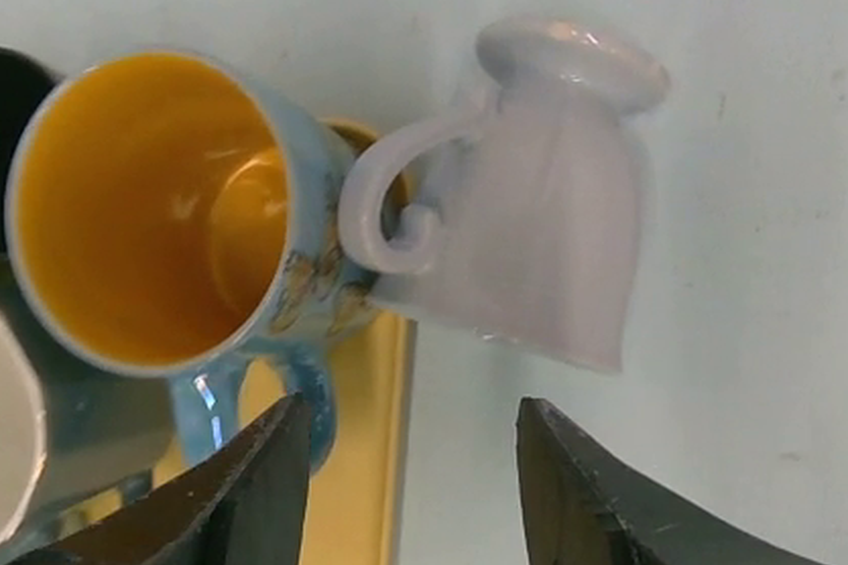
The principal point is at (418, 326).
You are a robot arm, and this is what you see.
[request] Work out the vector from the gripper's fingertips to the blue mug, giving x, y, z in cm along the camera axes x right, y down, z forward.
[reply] -8.1, -6.4, 12.0
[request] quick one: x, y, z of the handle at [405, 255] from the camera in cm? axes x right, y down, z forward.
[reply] -0.3, -2.0, 22.0
